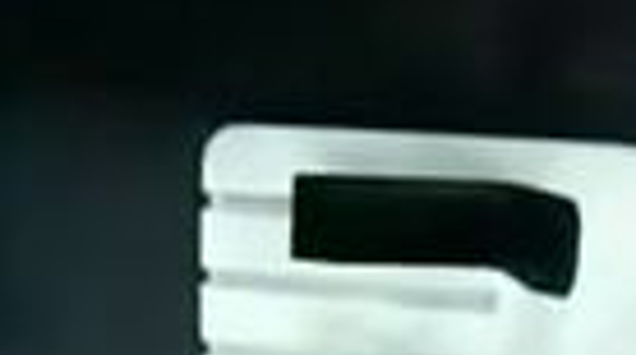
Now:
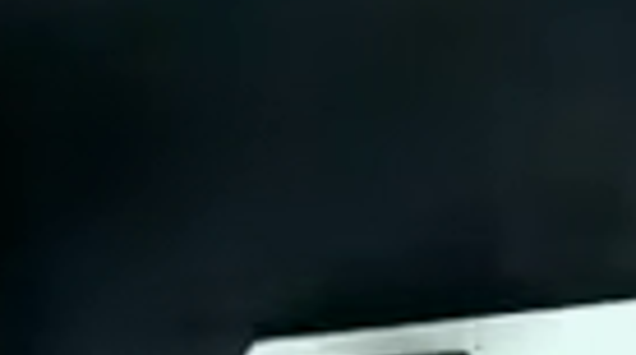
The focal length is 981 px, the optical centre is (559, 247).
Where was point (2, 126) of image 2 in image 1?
out of view
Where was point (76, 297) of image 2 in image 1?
out of view
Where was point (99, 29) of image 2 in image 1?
out of view
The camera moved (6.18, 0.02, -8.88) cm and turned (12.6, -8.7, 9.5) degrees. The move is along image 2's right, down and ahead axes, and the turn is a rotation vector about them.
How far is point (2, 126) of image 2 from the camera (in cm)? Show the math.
Match in image 1: out of view, so can't triangulate
Estimated depth ≈ 39.1 cm
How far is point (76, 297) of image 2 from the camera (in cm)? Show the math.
Match in image 1: out of view, so can't triangulate
Estimated depth ≈ 37.1 cm
